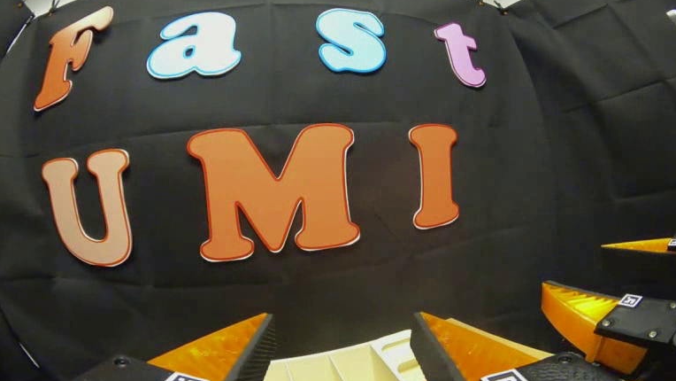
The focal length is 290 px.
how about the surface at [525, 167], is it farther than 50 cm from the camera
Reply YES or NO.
YES.
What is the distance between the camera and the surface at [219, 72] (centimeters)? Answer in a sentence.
In this image, the depth of the surface at [219, 72] is roughly 58.5 cm.
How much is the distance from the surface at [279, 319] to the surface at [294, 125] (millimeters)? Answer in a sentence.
The distance separating the surface at [279, 319] and the surface at [294, 125] is roughly 553 mm.
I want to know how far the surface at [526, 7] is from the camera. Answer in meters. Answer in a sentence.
The surface at [526, 7] lies at roughly 0.793 m from the camera.
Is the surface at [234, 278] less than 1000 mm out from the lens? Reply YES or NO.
YES.
